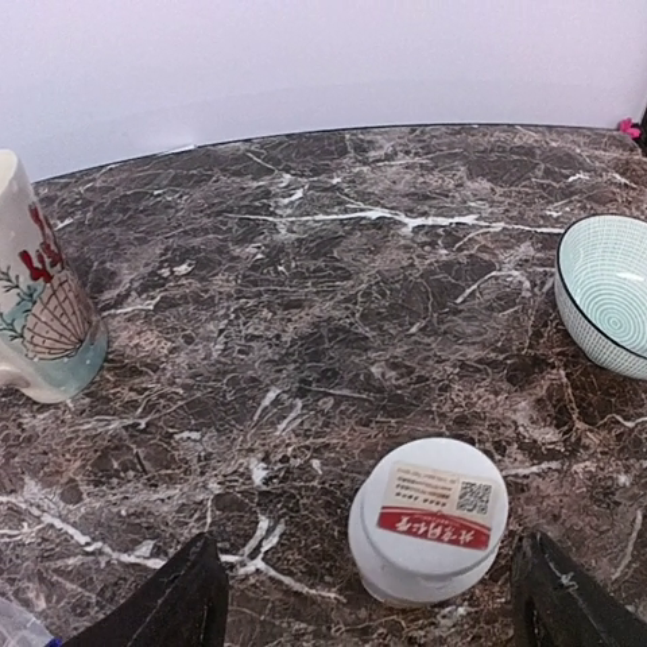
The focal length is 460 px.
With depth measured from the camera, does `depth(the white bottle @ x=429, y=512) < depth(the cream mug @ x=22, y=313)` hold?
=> yes
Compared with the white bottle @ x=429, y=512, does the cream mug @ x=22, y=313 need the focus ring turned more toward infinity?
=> yes
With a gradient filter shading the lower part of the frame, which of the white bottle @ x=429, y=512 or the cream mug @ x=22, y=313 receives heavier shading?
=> the white bottle
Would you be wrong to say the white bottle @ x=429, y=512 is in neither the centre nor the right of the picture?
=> yes
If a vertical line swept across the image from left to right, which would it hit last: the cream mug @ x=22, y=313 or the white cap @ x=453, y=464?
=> the white cap
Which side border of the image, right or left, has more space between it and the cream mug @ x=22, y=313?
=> right
